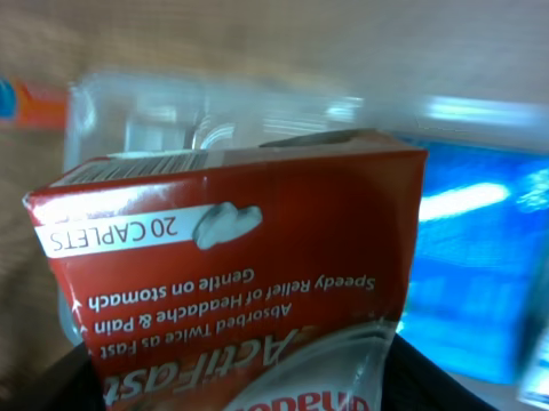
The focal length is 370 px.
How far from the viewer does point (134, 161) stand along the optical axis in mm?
67

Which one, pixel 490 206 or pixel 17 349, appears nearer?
pixel 490 206

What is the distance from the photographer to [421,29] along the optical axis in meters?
0.209

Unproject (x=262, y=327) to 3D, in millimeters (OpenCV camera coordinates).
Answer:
(-2, 22, 67)

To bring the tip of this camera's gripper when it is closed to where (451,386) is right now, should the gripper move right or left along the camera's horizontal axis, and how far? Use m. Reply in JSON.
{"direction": "right", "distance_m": 0.037}

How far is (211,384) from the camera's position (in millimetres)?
68

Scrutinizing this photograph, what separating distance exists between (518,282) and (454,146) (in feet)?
0.226

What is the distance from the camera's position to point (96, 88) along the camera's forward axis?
0.872 ft

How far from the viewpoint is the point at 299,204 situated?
0.061m

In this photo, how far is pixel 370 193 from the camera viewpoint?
0.063 metres

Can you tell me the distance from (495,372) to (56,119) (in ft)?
1.076

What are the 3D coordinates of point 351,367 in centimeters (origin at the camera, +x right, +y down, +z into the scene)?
(1.5, 3.2, 7.4)

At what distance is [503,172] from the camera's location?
0.176 m

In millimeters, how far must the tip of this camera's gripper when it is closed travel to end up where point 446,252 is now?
128

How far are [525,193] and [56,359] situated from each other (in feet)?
1.183

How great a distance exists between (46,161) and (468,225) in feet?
0.980

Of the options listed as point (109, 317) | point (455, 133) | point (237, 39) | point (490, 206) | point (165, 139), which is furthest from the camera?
point (165, 139)

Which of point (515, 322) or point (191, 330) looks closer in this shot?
point (191, 330)

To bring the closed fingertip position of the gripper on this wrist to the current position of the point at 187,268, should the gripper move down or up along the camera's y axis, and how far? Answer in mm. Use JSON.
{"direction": "up", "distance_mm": 24}

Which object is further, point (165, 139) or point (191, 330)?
point (165, 139)

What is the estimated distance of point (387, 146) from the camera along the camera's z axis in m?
0.066

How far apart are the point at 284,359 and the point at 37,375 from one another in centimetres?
35.3

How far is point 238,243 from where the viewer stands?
60 millimetres

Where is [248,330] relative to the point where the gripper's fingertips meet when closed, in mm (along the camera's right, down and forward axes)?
(4, -12, -28)

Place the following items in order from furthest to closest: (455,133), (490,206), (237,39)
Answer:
1. (237,39)
2. (455,133)
3. (490,206)

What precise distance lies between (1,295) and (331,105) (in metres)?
0.330

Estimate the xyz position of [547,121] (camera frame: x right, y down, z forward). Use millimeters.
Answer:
(138, -43, 199)
